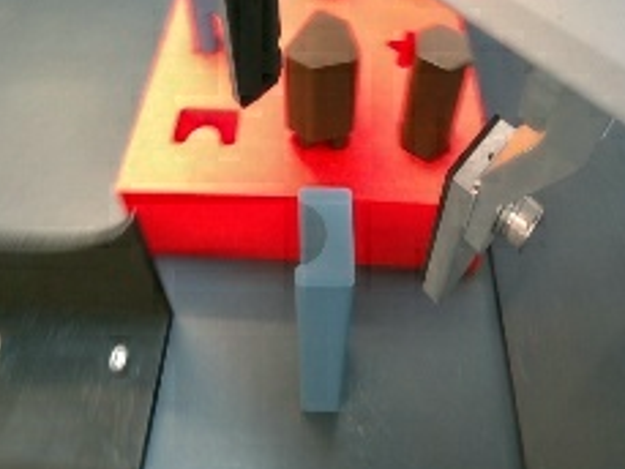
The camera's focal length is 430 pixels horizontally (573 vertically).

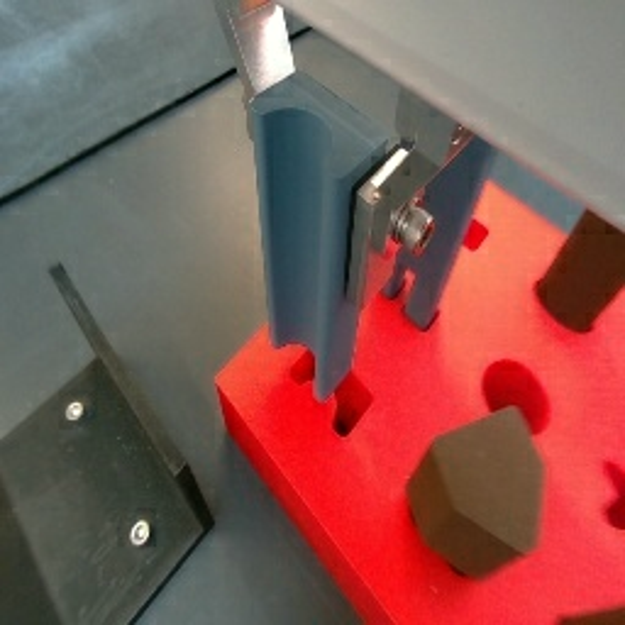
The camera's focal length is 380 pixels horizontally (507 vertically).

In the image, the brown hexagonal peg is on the right.
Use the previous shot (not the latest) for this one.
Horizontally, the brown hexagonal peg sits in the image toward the right.
